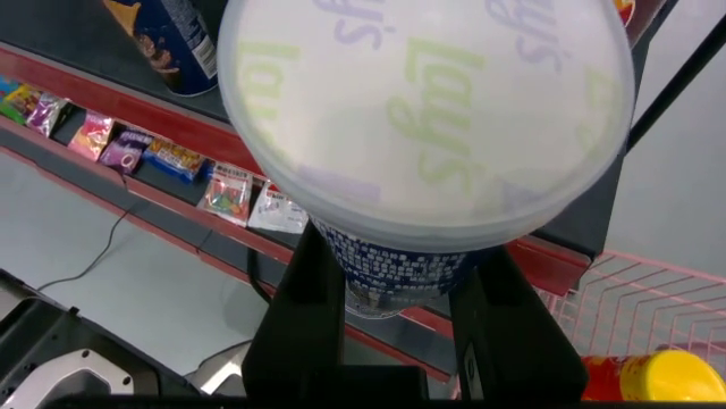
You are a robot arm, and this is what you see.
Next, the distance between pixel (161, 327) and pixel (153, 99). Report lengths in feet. ~3.6 feet
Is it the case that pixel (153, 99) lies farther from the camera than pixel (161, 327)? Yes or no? No
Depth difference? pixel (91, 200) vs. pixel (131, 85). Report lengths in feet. ~3.3 feet
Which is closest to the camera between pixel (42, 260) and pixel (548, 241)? Pixel (548, 241)
